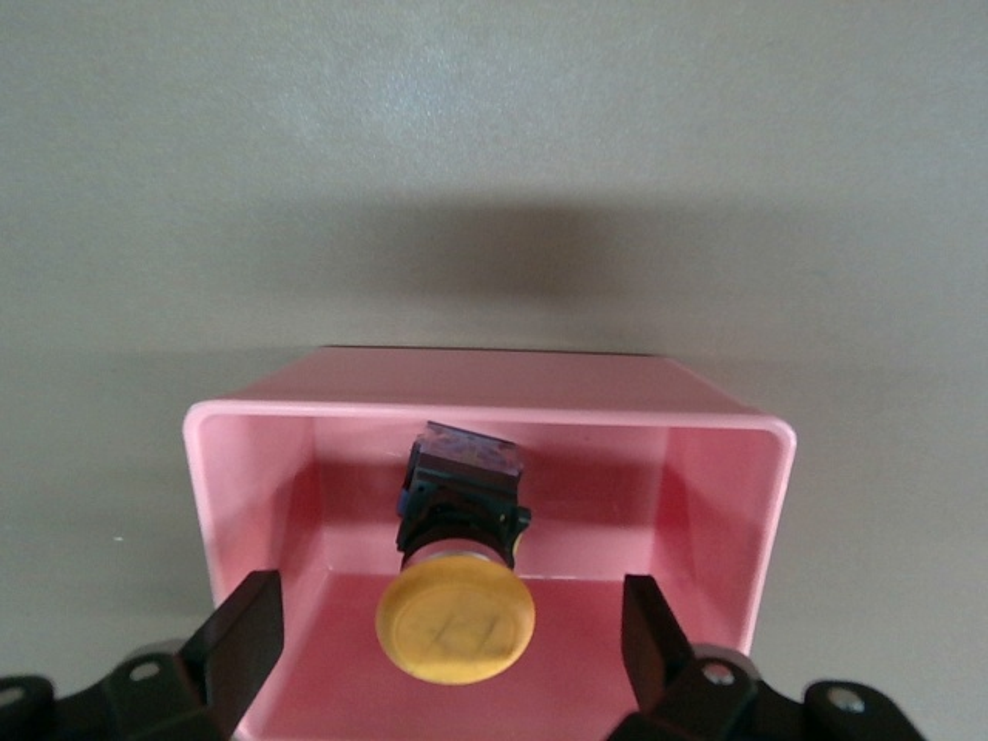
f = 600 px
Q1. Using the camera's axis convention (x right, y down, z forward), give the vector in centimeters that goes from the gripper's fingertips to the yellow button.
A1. (0.1, -0.3, -2.3)

